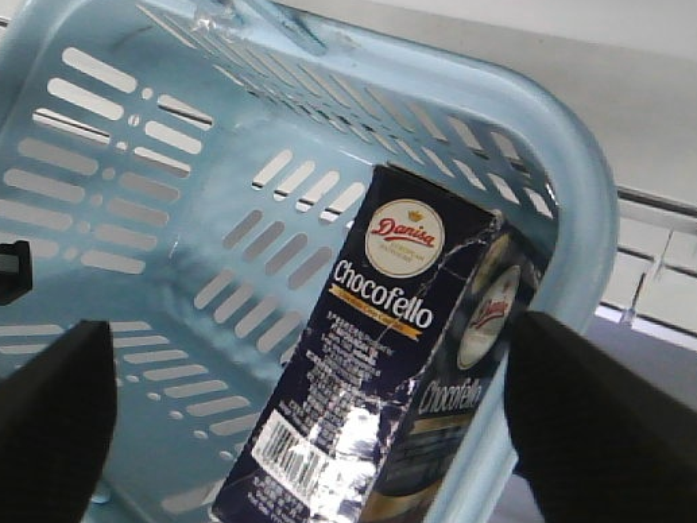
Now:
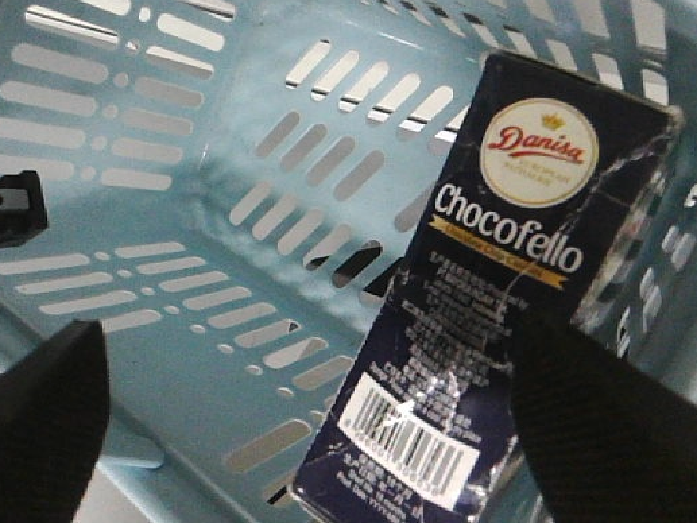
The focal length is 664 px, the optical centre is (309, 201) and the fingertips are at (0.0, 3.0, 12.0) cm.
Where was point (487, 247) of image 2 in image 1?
[366, 307]
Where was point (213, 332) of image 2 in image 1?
[168, 400]
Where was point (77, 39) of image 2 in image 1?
[74, 138]
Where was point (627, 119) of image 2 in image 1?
[465, 216]
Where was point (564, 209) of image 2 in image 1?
[419, 280]
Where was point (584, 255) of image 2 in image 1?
[433, 315]
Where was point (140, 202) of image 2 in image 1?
[115, 283]
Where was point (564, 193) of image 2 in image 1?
[420, 268]
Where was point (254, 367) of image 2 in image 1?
[200, 432]
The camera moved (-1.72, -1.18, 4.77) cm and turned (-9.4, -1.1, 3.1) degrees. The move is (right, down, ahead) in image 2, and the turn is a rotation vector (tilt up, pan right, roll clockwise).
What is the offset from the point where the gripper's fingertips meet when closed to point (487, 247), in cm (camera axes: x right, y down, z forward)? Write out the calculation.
In image 1: (366, 307)
Lens distortion: small
Without the rotation = (366, 307) rotated by (9.4, 1.1, -3.1) degrees = (381, 194)
Shift in x = 381 - 487 = -106 px
Pixels from centre = 381 - 309 = 72 px
Depth = (focal length * move right - pixels from centre * move ahead) / shift = (664 * (-1.72) - 72 * 4.77) / (-106) = (-1142.08 - 343.44) / (-106) = -1485.52 / (-106) = 14.0 cm
Right of the camera = (x - centre x) * depth / focal length = (487 - 309) * 14.0 / 664 = 3.8 cm
Down from the camera = (y - centre y) * depth / focal length = (247 - 201) * 14.0 / 664 = 1.0 cm
From the fingertips = (right, down, depth) - fingertips = (3.8, 1.0, 14.0) - (0.0, 3.0, 12.0) = (3.8, -2.0, 2.0) cm
Between the fingers? no
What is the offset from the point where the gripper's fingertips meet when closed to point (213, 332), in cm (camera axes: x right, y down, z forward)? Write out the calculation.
In image 1: (168, 400)
Lens distortion: small
Without the rotation = (168, 400) rotated by (9.4, 1.1, -3.1) degrees = (194, 292)
Shift in y = 292 - 332 = -40 px
Pixels from centre = 292 - 201 = 91 px
Depth = (focal length * move down - pixels from centre * move ahead) / shift = (664 * (-1.18) - 91 * 4.77) / (-40) = (-783.52 - 434.07) / (-40) = -1217.59 / (-40) = 30.4 cm
Right of the camera = (x - centre x) * depth / focal length = (213 - 309) * 30.4 / 664 = -4.4 cm
Down from the camera = (y - centre y) * depth / focal length = (332 - 201) * 30.4 / 664 = 6.0 cm
From the fingertips = (right, down, depth) - fingertips = (-4.4, 6.0, 30.4) - (0.0, 3.0, 12.0) = (-4.4, 3.0, 18.4) cm
Between the fingers? no
